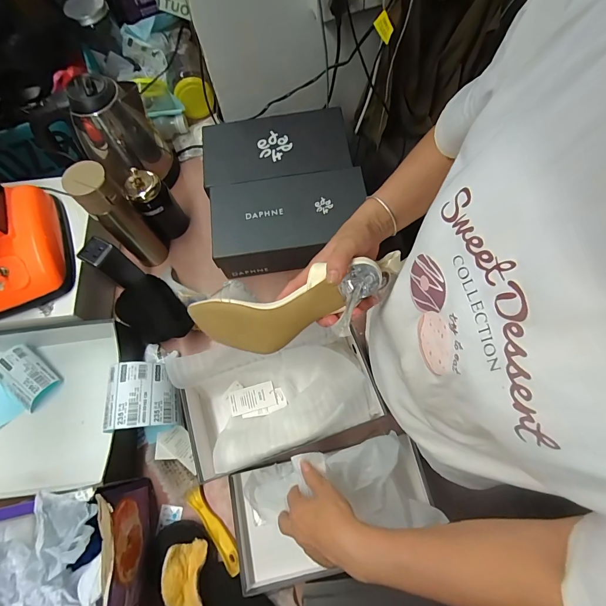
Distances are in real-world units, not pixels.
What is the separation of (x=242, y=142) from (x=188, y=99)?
210 millimetres

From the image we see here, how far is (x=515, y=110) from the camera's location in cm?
23.7

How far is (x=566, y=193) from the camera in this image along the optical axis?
19.9 cm

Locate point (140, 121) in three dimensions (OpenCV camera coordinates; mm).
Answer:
(-330, -366, 689)

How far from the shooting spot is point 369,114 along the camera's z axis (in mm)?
805

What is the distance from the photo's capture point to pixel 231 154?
68.6 cm

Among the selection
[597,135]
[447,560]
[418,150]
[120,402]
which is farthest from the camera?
[120,402]

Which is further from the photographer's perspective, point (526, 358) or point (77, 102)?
point (77, 102)

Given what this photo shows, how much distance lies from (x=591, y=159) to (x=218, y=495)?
62.4 centimetres

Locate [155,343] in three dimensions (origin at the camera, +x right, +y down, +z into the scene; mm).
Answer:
(-278, 77, 640)

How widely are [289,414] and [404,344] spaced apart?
0.780 feet

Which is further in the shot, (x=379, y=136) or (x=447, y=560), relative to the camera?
(x=379, y=136)

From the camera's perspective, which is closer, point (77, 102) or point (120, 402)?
point (120, 402)

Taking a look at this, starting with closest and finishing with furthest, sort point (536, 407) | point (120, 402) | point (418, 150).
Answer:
point (536, 407)
point (418, 150)
point (120, 402)

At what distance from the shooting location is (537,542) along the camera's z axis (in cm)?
29.9

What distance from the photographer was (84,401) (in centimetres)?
62.0

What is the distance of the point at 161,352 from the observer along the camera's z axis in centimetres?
64.5

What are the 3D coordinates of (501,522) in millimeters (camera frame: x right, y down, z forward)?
(195, 215, 334)

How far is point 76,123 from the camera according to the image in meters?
0.633

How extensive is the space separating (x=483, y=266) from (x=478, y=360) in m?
0.071

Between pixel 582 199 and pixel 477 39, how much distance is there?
2.331 feet

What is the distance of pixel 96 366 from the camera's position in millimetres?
640

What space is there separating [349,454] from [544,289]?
1.188 ft
